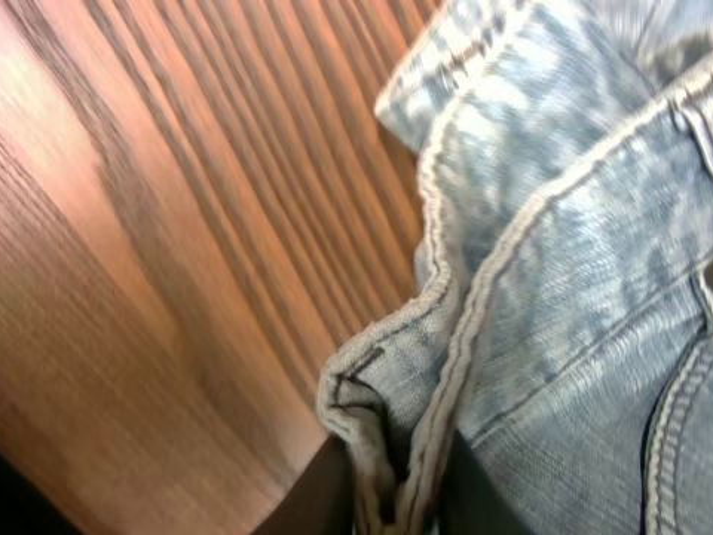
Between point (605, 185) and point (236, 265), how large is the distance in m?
0.133

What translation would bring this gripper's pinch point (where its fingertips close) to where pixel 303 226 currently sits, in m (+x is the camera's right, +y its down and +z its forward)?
(-0.026, -0.048, 0.077)

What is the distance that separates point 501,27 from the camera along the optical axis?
15.1 centimetres

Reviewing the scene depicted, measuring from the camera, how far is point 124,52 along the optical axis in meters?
0.156

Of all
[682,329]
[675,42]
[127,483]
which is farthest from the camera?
[127,483]

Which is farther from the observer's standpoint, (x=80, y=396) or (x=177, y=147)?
(x=80, y=396)

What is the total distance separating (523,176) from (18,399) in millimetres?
205

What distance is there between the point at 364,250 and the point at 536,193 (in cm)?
6.4

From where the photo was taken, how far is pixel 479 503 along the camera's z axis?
6.0 cm

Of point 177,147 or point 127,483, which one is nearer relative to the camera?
point 177,147

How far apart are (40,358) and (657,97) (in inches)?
9.44

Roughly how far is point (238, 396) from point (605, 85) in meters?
0.175

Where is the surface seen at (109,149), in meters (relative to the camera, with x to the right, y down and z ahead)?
(-0.080, -0.039, 0.165)

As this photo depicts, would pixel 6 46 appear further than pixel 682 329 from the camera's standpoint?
No

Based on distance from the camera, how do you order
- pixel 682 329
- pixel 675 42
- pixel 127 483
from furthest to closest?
pixel 127 483, pixel 682 329, pixel 675 42

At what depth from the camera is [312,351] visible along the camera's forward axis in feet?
0.610

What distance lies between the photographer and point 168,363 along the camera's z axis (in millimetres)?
188

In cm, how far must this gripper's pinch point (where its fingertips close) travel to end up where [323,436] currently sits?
11.0

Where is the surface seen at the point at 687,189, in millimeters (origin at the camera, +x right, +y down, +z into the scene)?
(119, -28, 163)

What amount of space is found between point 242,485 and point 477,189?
15.3 centimetres

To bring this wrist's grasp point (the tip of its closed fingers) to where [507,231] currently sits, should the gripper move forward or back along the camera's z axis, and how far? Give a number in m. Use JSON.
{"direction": "forward", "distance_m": 0.070}

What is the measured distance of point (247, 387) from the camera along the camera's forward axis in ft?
0.626

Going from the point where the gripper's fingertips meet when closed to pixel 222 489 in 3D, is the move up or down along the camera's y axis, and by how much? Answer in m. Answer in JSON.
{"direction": "down", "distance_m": 0.059}

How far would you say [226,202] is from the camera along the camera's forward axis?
0.169 metres

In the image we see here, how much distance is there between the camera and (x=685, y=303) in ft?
0.572

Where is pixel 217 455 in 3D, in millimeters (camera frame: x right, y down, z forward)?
(-56, 76, 200)

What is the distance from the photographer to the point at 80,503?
208 mm
